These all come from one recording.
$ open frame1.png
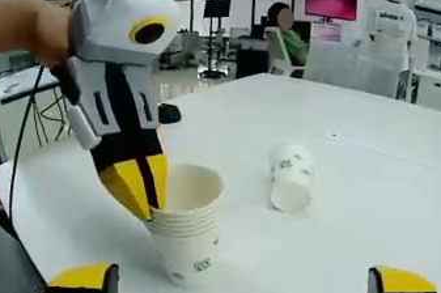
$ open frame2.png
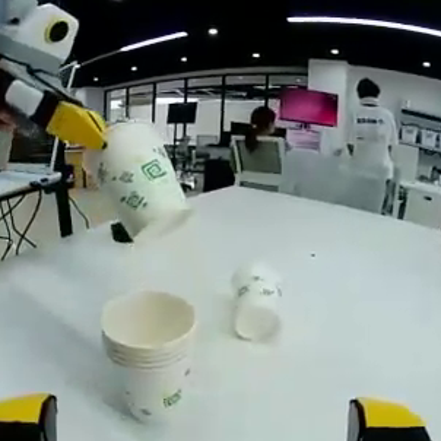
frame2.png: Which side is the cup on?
left

